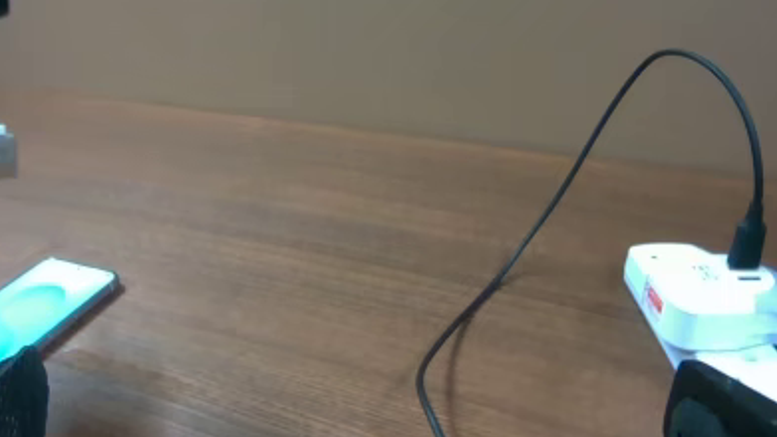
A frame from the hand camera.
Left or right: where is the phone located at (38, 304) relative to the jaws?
Left, that's it.
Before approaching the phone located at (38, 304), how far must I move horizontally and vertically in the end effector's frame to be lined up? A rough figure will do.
Move 21 centimetres to the left and 19 centimetres down.
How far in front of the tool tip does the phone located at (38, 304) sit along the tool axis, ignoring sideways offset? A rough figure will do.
26 centimetres from the fingertips.
